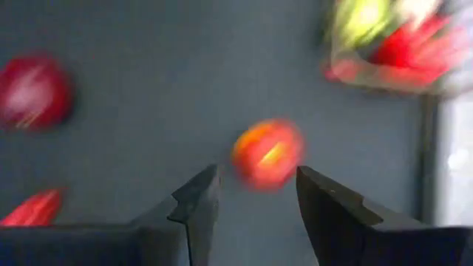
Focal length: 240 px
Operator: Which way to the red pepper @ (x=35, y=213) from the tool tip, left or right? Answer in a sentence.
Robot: The side of the gripper that the red pepper @ (x=35, y=213) is on is the left.
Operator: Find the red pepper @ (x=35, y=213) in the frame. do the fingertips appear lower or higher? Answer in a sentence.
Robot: In the frame, the fingertips appear higher than the red pepper @ (x=35, y=213).
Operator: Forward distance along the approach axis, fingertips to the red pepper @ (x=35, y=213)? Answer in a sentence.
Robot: The fingertips would draw even with the red pepper @ (x=35, y=213) after a forward move of 5.6 inches.
